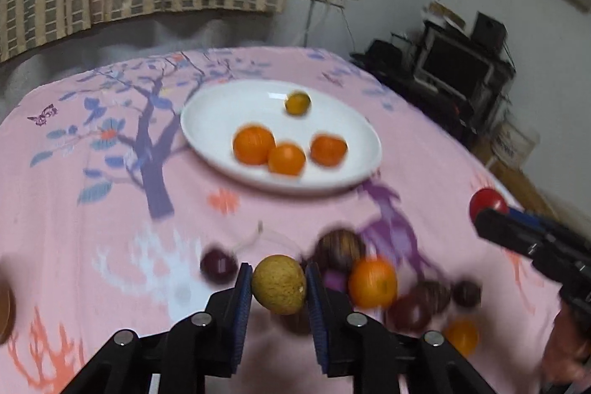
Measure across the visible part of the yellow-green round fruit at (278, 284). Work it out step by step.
Real size ≈ 2.6 cm
Edges: (278, 254), (278, 315)
Apparent size = 315 - 254 = 61 px
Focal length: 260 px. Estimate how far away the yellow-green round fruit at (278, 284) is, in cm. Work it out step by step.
Depth = focal length · real size / apparent size = 260 · 2.6 / 61 = 11.1 cm
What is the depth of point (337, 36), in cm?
109.3
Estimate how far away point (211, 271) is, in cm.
16.9
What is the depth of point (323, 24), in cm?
102.0
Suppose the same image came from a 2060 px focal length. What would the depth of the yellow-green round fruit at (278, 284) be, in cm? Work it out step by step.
Depth = focal length · real size / apparent size = 2060 · 2.6 / 61 = 87.8 cm
